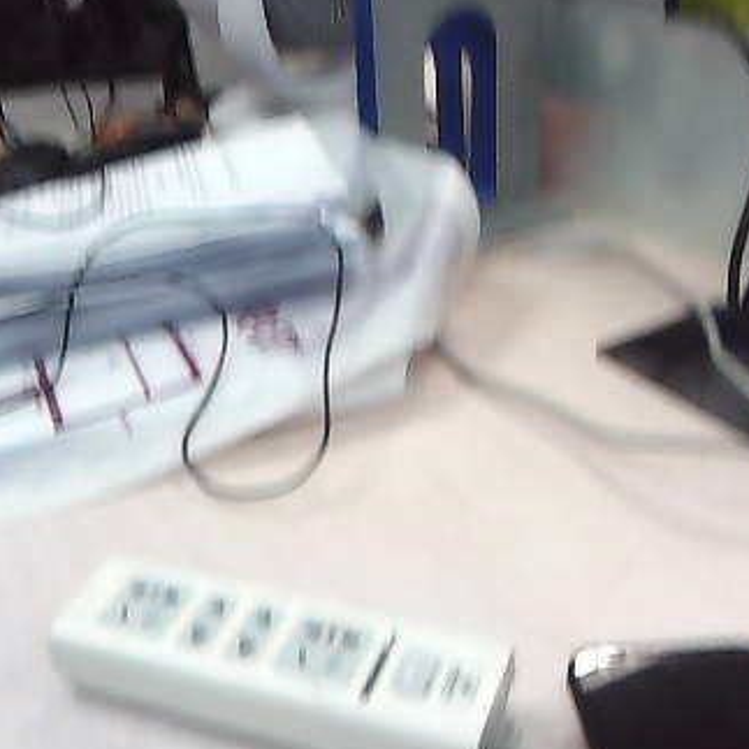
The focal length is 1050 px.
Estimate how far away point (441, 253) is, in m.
0.69
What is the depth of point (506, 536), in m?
0.54
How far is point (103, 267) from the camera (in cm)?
69.9
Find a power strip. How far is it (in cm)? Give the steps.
Position in the image: (372, 694)
Edge pixels: (56, 620), (503, 725)
Size in pixels = √((503 − 56)² + (725 − 620)²) = 459 px
Physical size ≈ 19.8 cm
Distance from the camera = focal length × physical size / size in pixels = 1050 × 19.8 / 459 = 45.3 cm
